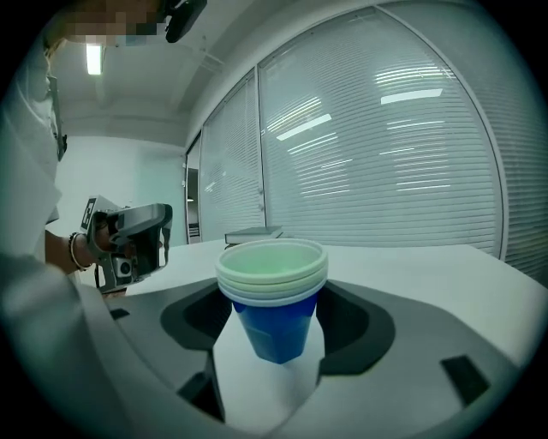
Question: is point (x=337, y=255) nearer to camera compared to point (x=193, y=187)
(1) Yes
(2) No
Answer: 1

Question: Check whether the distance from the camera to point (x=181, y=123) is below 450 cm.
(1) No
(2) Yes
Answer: 2

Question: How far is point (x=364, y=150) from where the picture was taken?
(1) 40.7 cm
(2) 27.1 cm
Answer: 1

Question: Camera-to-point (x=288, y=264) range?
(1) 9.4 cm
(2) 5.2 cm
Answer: 1

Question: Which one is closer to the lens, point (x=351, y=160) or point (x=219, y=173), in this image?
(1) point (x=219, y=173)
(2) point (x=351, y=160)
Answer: 2

